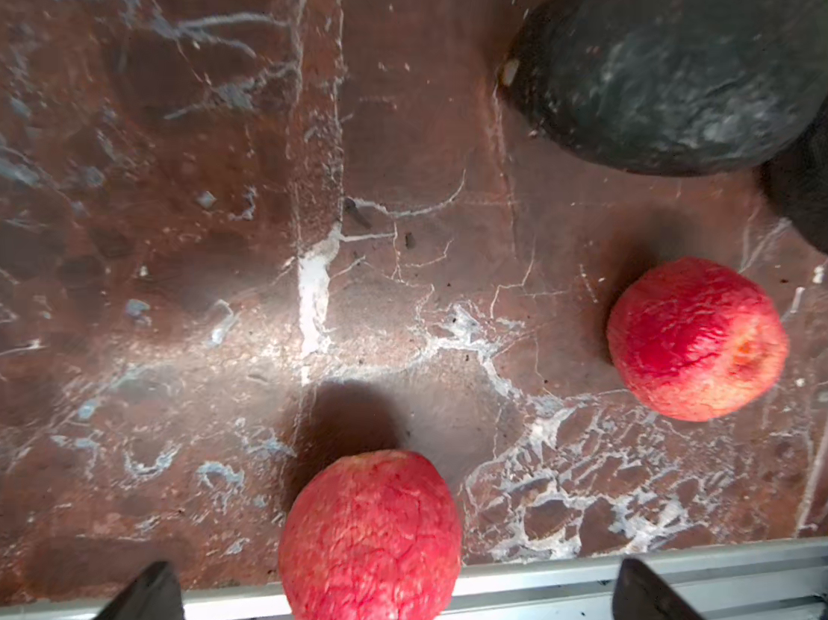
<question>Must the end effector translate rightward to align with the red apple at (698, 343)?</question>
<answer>yes</answer>
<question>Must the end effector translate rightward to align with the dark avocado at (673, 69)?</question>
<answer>yes</answer>
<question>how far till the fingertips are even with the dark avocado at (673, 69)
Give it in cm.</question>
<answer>7.7 cm</answer>
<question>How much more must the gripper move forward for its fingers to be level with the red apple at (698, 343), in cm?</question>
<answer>8.5 cm</answer>
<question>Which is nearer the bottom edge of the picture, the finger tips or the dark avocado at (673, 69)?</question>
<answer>the finger tips</answer>
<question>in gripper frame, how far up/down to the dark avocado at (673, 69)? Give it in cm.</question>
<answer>up: 8.0 cm</answer>
